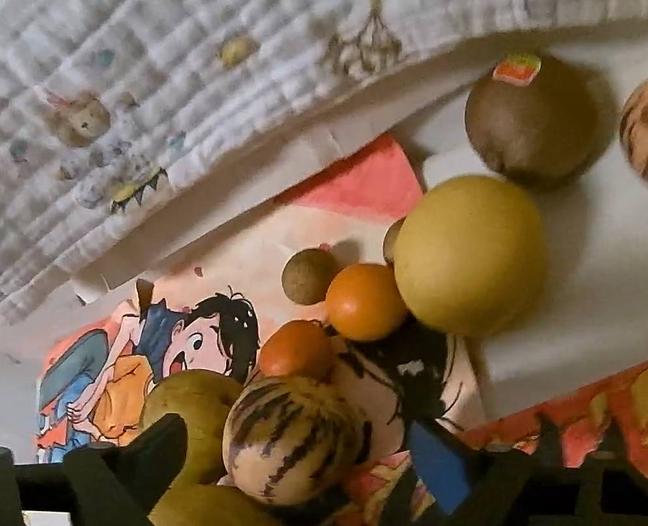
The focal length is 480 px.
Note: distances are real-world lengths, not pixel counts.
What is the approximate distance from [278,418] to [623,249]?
14.7 centimetres

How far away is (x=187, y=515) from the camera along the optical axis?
0.514 feet

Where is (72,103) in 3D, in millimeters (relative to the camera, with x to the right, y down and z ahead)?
(-111, -74, 189)

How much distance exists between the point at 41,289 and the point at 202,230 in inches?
3.83

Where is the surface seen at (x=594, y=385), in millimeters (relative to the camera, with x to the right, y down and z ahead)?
(93, 39, 143)

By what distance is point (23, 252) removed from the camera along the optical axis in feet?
0.720

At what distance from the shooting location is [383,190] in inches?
9.87

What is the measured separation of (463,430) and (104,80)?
0.203 m

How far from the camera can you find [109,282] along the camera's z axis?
28.6 cm

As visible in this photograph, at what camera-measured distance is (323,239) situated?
0.870ft

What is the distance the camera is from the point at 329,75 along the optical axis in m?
0.192

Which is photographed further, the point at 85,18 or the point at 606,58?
the point at 606,58

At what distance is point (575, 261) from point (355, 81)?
0.117 meters

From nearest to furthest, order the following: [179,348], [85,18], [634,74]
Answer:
[85,18] < [634,74] < [179,348]

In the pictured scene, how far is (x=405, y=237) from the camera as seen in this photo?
0.171m

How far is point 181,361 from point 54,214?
0.399ft

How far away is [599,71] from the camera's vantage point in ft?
0.676

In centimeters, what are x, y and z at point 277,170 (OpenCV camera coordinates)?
(-2.3, -4.7, 24.4)

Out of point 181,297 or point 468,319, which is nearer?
point 468,319

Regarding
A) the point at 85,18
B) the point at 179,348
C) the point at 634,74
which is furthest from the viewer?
the point at 179,348

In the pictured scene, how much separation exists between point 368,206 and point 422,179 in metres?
0.032

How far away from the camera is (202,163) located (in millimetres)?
219

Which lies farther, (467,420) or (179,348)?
(179,348)
